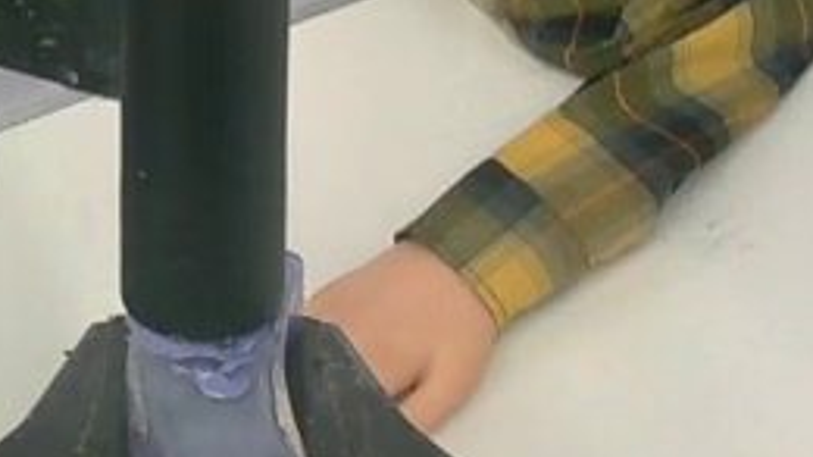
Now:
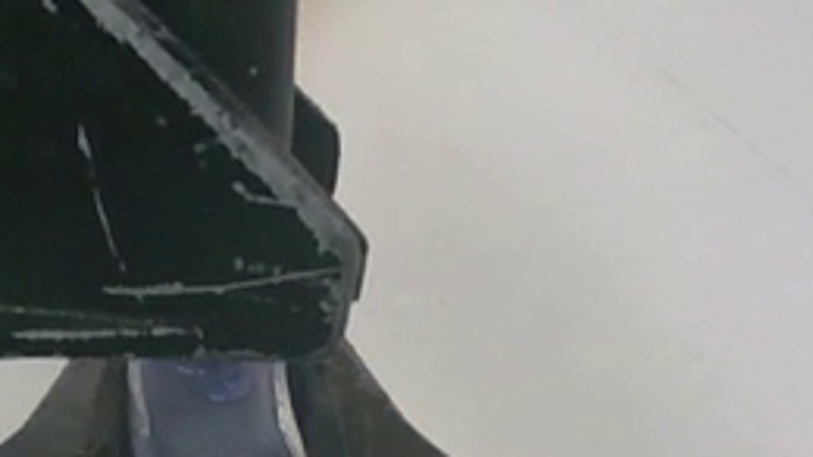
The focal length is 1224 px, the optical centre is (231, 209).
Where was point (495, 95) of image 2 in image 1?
[710, 449]
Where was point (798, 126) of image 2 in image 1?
out of view
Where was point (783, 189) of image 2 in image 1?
out of view
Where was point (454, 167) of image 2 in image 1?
out of view
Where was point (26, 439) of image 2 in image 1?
on the gripper
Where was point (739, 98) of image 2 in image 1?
out of view
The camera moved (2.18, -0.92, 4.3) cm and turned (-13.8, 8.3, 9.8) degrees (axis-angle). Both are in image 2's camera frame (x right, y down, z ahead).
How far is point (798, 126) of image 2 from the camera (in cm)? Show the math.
Match in image 1: out of view, so can't triangulate
Estimated depth ~ 49.0 cm
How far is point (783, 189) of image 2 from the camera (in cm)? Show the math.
Match in image 1: out of view, so can't triangulate
Estimated depth ~ 47.7 cm
